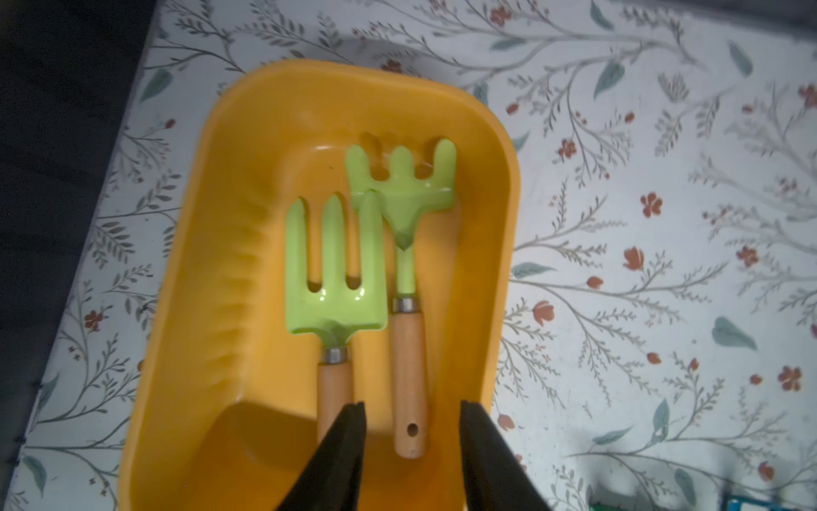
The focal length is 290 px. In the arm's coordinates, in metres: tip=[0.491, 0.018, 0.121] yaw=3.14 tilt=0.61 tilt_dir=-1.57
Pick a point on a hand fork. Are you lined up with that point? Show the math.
Hand fork: at (331, 274)
Going straight down, the gripper lands at: (408, 361)
Gap right in the picture ≈ -0.053 m
Gap up in the picture ≈ 0.053 m
Picture right, in the arm's axes = (cos(yaw), sin(yaw)) = (cos(3.14), sin(3.14)) = (-1.000, 0.002)
Picture up, in the arm's axes = (-sin(yaw), cos(yaw)) = (-0.002, -1.000)
Move = gap right × picture right + gap up × picture up = -0.053 × (-1.000, 0.002) + 0.053 × (-0.002, -1.000) = (0.053, -0.053) m
New position = tip + move = (0.491, 0.018) + (0.053, -0.053) = (0.544, -0.035) m
Distance to move = √(0.053² + (-0.053)²) = 0.075 m
Lined up (within 0.02 m)? 0.075 ≥ 0.02, so no
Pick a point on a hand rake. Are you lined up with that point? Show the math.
Hand rake: at (409, 354)
Going straight down, the gripper lands at: (408, 361)
Gap right in the picture ≈ 0.001 m
Gap up in the picture ≈ 0.004 m
Picture right, in the arm's axes = (cos(yaw), sin(yaw)) = (cos(3.14), sin(3.14)) = (-1.000, 0.002)
Picture up, in the arm's axes = (-sin(yaw), cos(yaw)) = (-0.002, -1.000)
Move = gap right × picture right + gap up × picture up = 0.001 × (-1.000, 0.002) + 0.004 × (-0.002, -1.000) = (-0.001, -0.004) m
New position = tip + move = (0.491, 0.018) + (-0.001, -0.004) = (0.490, 0.014) m
Distance to move = √((-0.001)² + (-0.004)²) = 0.004 m
Lined up (within 0.02 m)? 0.004 < 0.02, so yes
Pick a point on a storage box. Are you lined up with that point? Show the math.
Storage box: at (212, 265)
Going straight down, the gripper lands at: (408, 361)
Gap right in the picture ≈ -0.112 m
Gap up in the picture ≈ 0.055 m
Picture right, in the arm's axes = (cos(yaw), sin(yaw)) = (cos(3.14), sin(3.14)) = (-1.000, 0.002)
Picture up, in the arm's axes = (-sin(yaw), cos(yaw)) = (-0.002, -1.000)
Move = gap right × picture right + gap up × picture up = -0.112 × (-1.000, 0.002) + 0.055 × (-0.002, -1.000) = (0.112, -0.055) m
New position = tip + move = (0.491, 0.018) + (0.112, -0.055) = (0.603, -0.037) m
Distance to move = √(0.112² + (-0.055)²) = 0.125 m
Lined up (within 0.02 m)? 0.125 ≥ 0.02, so no
